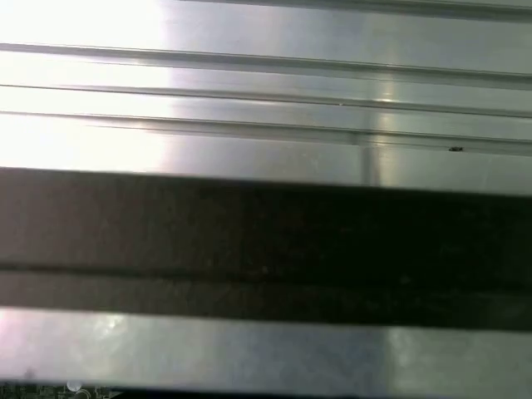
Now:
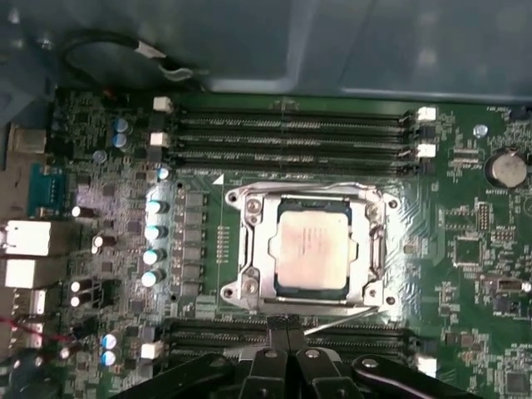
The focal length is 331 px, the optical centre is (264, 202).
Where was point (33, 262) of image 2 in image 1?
out of view
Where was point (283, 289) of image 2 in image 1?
out of view
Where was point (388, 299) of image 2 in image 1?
out of view
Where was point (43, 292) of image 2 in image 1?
out of view
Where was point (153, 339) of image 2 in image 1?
out of view
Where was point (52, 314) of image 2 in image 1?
out of view
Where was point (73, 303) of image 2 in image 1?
out of view
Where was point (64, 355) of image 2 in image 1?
out of view
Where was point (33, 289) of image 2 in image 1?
out of view
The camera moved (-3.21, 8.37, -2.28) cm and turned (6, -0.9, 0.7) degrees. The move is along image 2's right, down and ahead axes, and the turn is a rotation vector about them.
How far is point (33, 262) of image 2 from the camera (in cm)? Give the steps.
Match in image 1: out of view, so can't triangulate
Depth ≈ 16.6 cm
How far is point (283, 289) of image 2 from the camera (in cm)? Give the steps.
Match in image 1: out of view, so can't triangulate
Depth ≈ 18.9 cm
